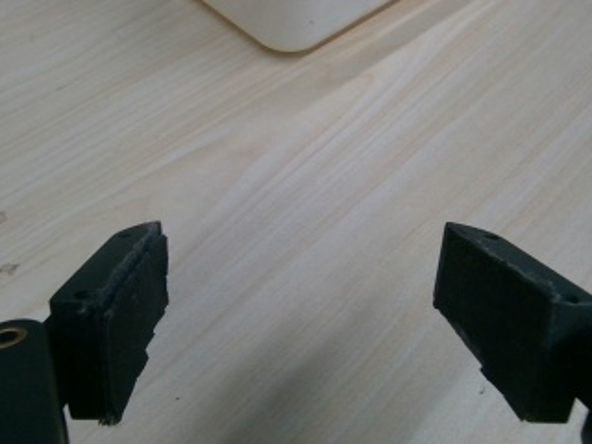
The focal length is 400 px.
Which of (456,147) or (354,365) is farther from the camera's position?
(456,147)

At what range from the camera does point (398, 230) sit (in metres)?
0.170

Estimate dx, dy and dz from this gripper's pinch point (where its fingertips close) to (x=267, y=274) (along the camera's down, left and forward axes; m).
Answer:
(0.014, 0.013, 0.044)

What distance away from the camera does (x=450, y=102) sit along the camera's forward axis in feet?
0.687

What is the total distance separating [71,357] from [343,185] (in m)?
0.135

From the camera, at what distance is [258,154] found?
0.187 m

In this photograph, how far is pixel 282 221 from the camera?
17.0 centimetres

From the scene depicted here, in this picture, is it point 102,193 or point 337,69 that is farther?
point 337,69

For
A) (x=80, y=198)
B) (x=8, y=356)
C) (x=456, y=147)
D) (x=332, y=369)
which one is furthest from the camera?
(x=456, y=147)

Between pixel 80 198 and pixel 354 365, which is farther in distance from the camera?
pixel 80 198

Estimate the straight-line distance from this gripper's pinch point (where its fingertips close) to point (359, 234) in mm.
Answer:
60

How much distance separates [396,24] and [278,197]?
141 millimetres

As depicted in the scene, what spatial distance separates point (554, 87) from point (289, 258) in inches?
6.70

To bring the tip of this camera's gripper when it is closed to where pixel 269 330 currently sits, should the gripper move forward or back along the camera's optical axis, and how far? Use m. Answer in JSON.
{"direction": "forward", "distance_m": 0.033}

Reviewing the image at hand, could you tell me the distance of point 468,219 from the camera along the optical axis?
0.572 feet

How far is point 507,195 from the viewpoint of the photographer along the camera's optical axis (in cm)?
18.2

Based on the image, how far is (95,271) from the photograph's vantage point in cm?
7.3

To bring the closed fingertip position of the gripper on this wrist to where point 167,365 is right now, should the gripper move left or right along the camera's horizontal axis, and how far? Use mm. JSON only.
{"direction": "left", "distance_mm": 47}

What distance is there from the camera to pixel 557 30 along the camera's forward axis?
0.243 metres

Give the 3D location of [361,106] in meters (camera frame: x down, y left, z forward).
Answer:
(-0.059, -0.033, 0.205)

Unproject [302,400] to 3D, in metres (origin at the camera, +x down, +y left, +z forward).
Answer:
(0.060, -0.002, 0.135)

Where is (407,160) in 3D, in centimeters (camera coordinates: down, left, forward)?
(-2.9, -5.1, 18.9)

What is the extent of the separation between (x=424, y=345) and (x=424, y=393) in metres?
0.016

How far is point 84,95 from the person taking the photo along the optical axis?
20.2 centimetres

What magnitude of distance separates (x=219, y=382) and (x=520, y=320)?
0.319ft

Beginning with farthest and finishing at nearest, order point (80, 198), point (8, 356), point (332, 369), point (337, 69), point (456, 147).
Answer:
point (337, 69)
point (456, 147)
point (80, 198)
point (332, 369)
point (8, 356)
